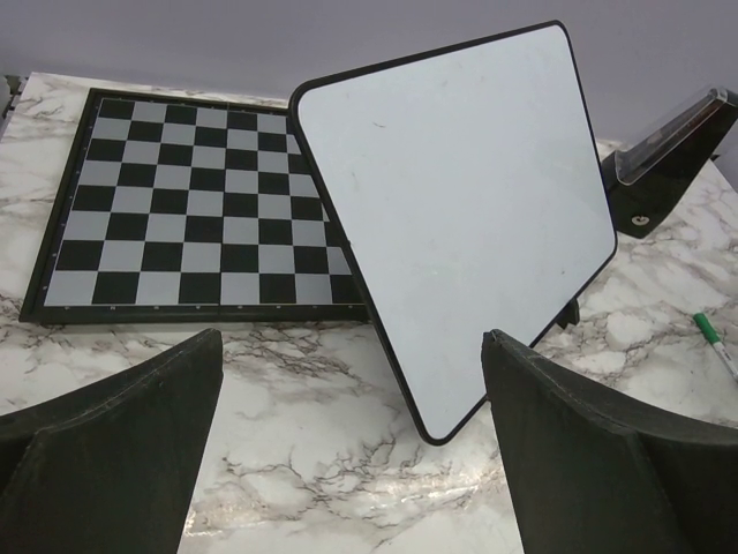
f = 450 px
Estimate how far from the lens the board @ <188, 218> is.
A: 46.5 centimeters B: 32.4 centimeters C: 66.9 centimeters
Answer: A
Need the left-right offset of the board @ <188, 218> wrt the fingertips.
A: 18.3 centimeters to the left B: 18.3 centimeters to the right
Answer: A
Fingertips to the whiteboard @ <452, 156>, what's the distance?
A: 106.2 centimeters B: 54.9 centimeters C: 28.4 centimeters
Answer: C
